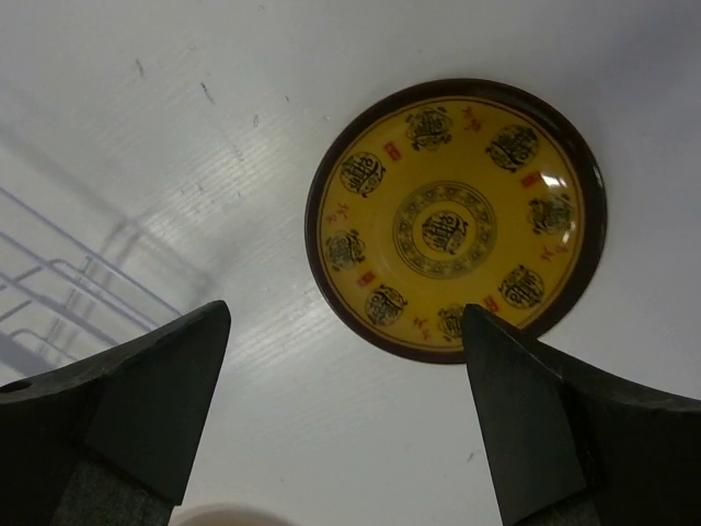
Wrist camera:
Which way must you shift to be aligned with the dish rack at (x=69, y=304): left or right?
For the dish rack, it's left.
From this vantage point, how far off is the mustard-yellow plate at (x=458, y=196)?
About 8.7 inches.
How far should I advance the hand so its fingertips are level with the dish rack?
It's 2.6 inches.
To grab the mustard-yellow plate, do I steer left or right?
I'd say right.
